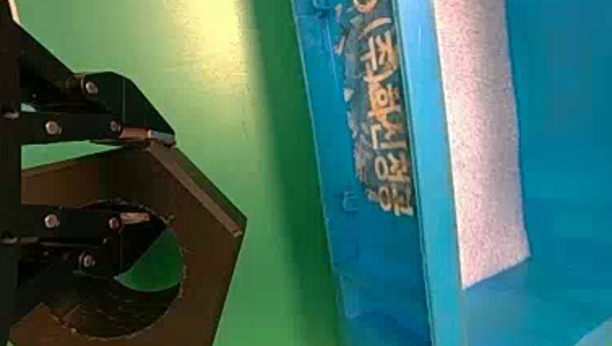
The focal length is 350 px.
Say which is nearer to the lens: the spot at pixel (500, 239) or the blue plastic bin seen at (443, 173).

The blue plastic bin seen at (443, 173) is nearer the lens.

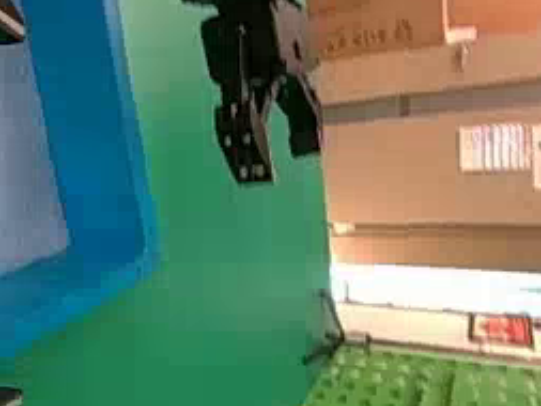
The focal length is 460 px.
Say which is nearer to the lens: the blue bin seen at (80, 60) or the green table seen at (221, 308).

The blue bin is nearer the lens.

